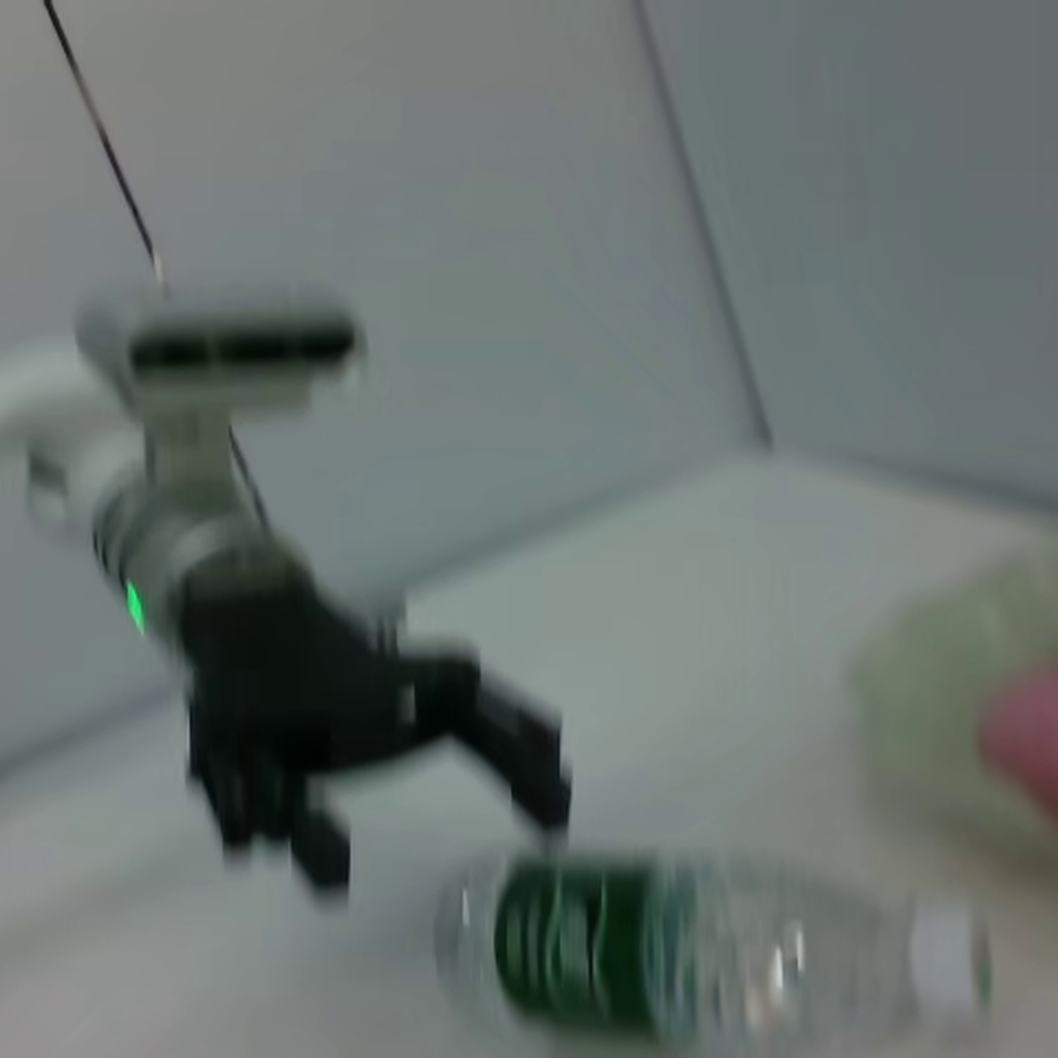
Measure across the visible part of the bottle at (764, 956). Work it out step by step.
Physical size ≈ 17.6 cm
Opposite edges: (437, 948), (987, 963)
Size in pixels = √((987 − 437)² + (963 − 948)²) = 550 px
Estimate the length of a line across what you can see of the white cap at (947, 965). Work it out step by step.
Physical size ≈ 2.2 cm
Opposite edges: (911, 965), (988, 965)
Size in pixels = 988 − 911 = 77 px
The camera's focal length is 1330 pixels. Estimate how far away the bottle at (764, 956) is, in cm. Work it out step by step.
Depth = focal length × physical size / size in pixels = 1330 × 17.6 / 550 = 42.6 cm
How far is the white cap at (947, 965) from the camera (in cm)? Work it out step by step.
Depth = focal length × physical size / size in pixels = 1330 × 2.2 / 77 = 38.0 cm
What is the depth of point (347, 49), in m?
0.844
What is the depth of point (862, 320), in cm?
80.4
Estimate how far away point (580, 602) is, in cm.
82.1
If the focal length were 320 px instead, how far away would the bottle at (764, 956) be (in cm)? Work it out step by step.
Depth = focal length × physical size / size in pixels = 320 × 17.6 / 550 = 10.2 cm
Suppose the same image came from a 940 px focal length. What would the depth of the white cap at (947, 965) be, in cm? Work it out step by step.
Depth = focal length × physical size / size in pixels = 940 × 2.2 / 77 = 26.9 cm
